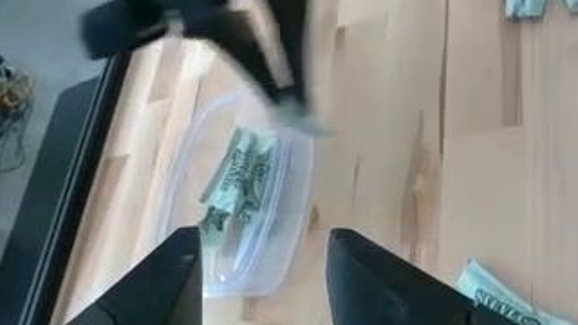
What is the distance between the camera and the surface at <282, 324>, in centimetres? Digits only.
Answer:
36.8
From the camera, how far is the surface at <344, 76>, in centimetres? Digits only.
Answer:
42.6
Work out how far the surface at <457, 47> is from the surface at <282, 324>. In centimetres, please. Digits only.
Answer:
20.3
